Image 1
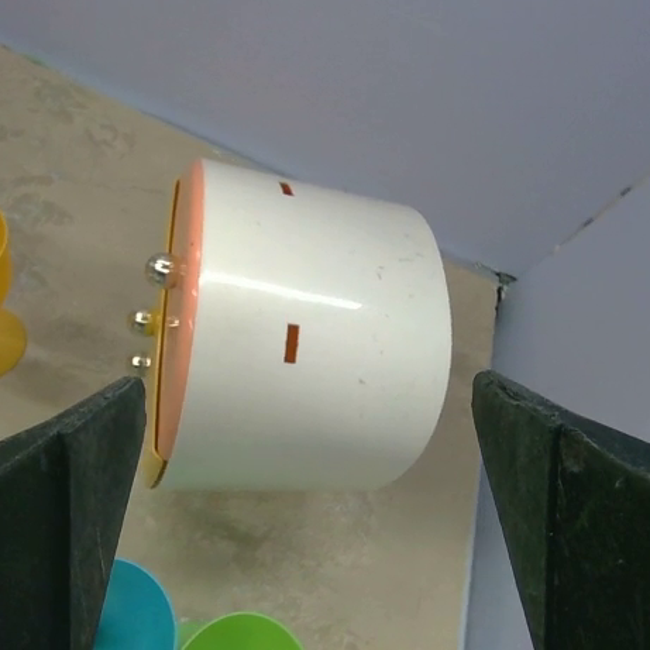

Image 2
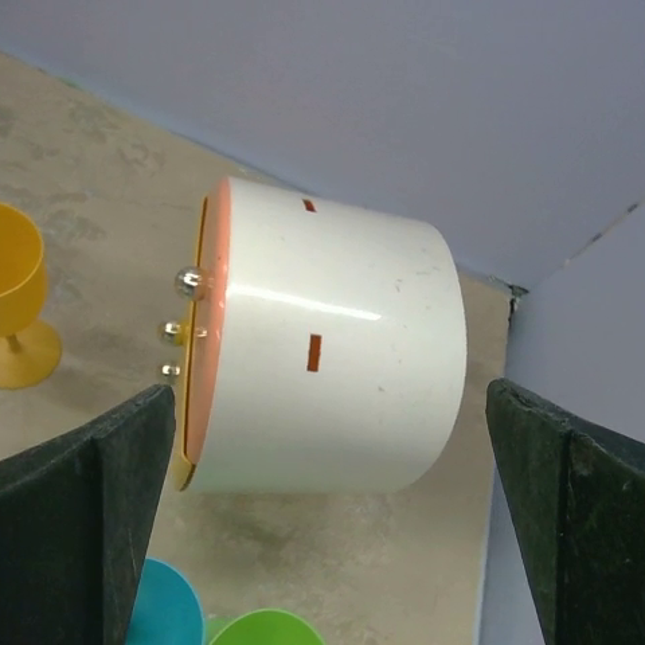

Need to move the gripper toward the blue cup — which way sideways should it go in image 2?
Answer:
left
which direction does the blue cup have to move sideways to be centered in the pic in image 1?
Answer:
right
